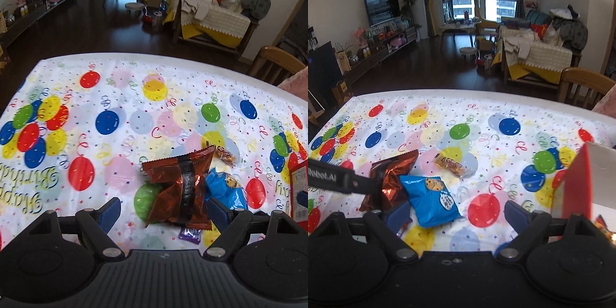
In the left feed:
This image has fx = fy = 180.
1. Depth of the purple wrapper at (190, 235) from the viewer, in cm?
20.3 centimeters.
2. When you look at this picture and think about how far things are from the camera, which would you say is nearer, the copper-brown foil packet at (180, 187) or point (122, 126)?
The copper-brown foil packet at (180, 187).
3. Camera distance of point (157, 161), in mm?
203 millimeters.
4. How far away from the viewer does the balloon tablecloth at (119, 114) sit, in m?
0.268 meters.
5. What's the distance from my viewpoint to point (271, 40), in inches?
52.8 inches.
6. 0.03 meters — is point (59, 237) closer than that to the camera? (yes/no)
No.
